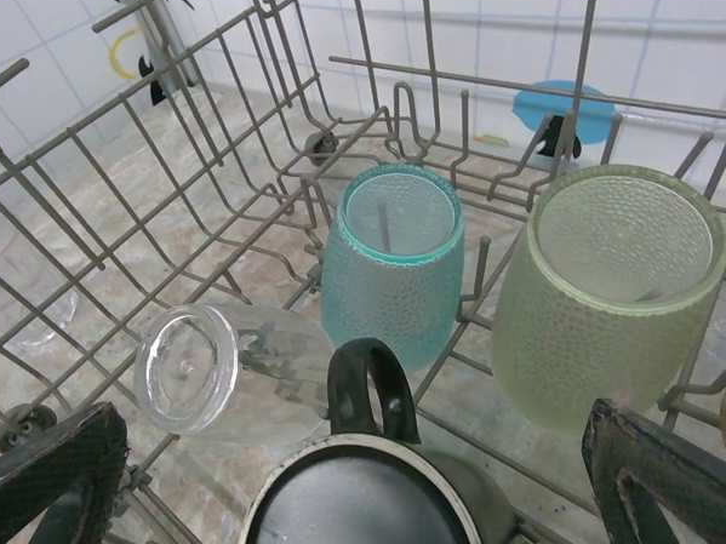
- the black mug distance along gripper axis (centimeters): 2.7
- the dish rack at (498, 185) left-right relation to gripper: right
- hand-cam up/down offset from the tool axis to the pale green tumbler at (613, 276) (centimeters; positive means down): -0.3
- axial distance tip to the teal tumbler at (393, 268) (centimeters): 9.8
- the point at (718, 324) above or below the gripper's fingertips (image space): above
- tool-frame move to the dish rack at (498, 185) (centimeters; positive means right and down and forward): (12.9, 5.4, 32.6)
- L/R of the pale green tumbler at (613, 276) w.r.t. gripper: right
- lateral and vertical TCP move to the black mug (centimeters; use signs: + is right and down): (0.4, 5.2)
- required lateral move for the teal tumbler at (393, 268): right
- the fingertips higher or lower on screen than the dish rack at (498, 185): lower
